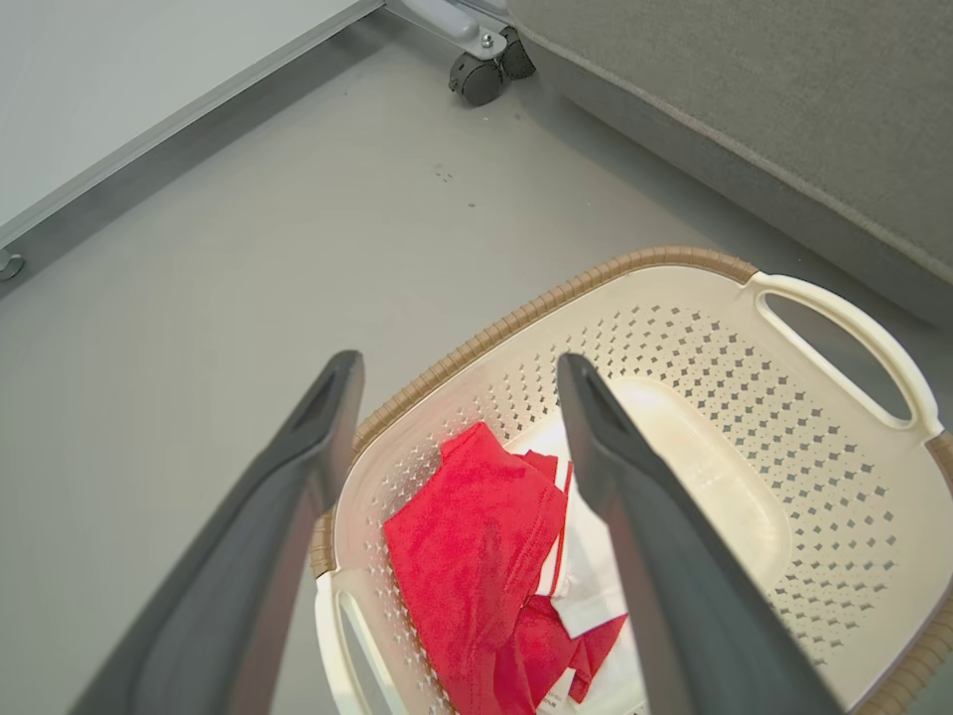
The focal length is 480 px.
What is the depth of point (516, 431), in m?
0.405
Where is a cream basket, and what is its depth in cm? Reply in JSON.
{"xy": [832, 485], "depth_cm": 28.8}
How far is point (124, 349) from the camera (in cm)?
54.3
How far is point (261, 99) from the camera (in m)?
0.699
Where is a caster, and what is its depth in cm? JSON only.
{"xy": [475, 80], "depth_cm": 58.6}
